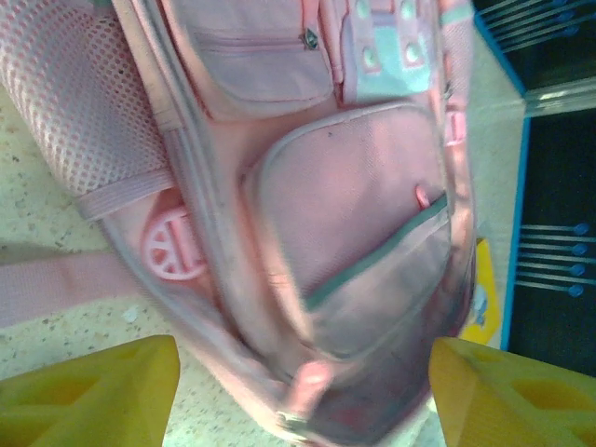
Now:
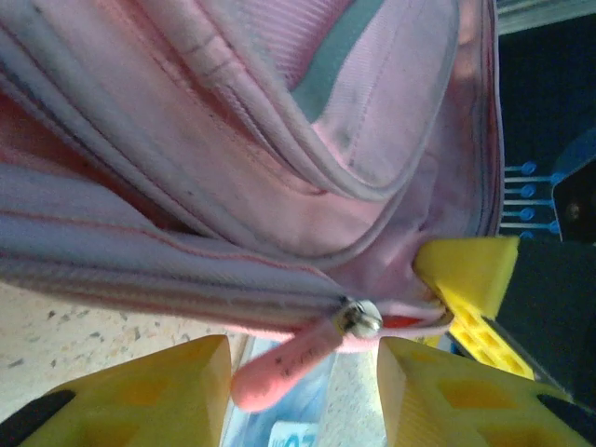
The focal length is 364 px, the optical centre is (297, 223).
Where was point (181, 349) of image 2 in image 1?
on the gripper
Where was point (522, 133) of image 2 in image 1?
[577, 198]
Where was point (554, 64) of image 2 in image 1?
out of view
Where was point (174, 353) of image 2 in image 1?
on the gripper
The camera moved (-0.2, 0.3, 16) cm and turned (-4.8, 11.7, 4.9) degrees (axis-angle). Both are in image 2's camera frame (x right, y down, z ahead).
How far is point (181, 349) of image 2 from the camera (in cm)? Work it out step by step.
Match in image 1: it moves with the camera, so can't triangulate
Depth ≈ 8.1 cm
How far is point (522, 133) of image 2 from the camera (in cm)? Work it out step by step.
Match in image 1: (577, 198)
Lens distortion: small
With the camera's turn undone = (577, 198) rotated by (4.8, -11.7, -4.9) degrees = (472, 154)
Shift in x = 472 - 522 = -50 px
Pixels from centre = 472 - 297 = 175 px
Depth = (focal length * move right - pixels from centre * move ahead) / shift = (364 * (-0.2) - 175 * 16) / (-50) = (-72.8 - 2800) / (-50) = -2872.8 / (-50) = 57.5 cm
